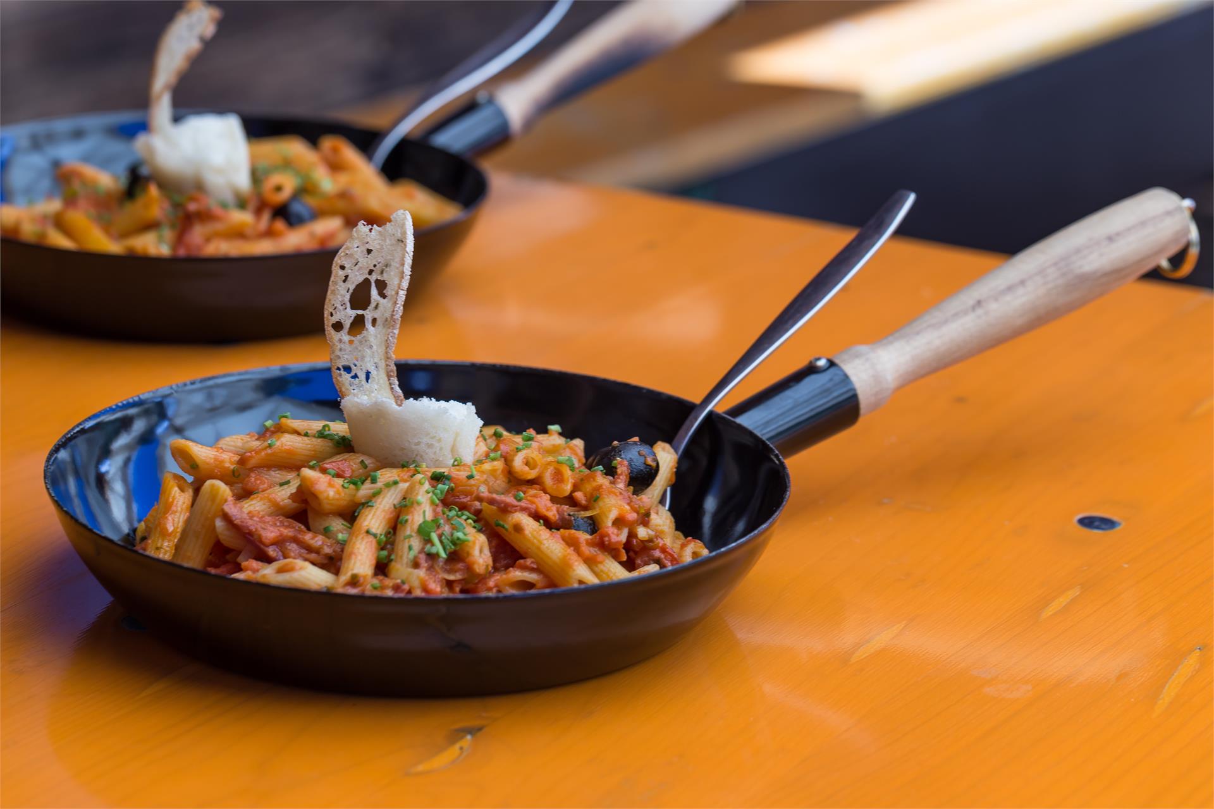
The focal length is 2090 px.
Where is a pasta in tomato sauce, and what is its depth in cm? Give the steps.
Pixel: (407, 516)
Endpoints: (154, 506), (703, 545)
Size in pixels = sqrt((703 - 154)**2 + (545 - 506)**2) = 550 px
Real size ~ 16.8 cm
Depth = focal length * real size / size in pixels = 2090 * 16.8 / 550 = 63.8 cm
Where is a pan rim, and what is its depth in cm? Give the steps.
Pixel: (407, 600)
Endpoints: (43, 467), (783, 509)
Size in pixels = sqrt((783 - 43)**2 + (509 - 467)**2) = 741 px
Real size ~ 21.6 cm
Depth = focal length * real size / size in pixels = 2090 * 21.6 / 741 = 60.9 cm
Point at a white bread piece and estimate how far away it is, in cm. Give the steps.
Pixel: (378, 354)
Endpoints: (353, 231), (414, 461)
Size in pixels = sqrt((414 - 353)**2 + (461 - 231)**2) = 238 px
Real size ~ 7.4 cm
Depth = focal length * real size / size in pixels = 2090 * 7.4 / 238 = 65.0 cm
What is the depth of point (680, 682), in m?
0.632
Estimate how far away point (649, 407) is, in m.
0.732
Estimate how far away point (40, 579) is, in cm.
67.5
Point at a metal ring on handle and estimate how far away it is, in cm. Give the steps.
Pixel: (1189, 250)
Endpoints: (1175, 279), (1196, 203)
Size in pixels = sqrt((1196 - 1175)**2 + (279 - 203)**2) = 79 px
Real size ~ 3.1 cm
Depth = focal length * real size / size in pixels = 2090 * 3.1 / 79 = 82.0 cm
